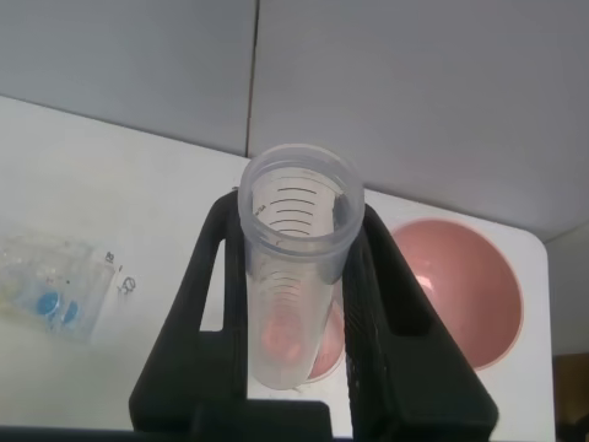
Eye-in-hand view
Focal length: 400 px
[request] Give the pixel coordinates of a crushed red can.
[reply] I can't find the crushed red can in this picture.
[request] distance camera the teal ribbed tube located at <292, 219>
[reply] I'd need a view that shows the teal ribbed tube, and this one doesn't.
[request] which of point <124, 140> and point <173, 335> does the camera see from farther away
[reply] Point <124, 140>.
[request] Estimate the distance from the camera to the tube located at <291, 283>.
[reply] ~4.5 inches.
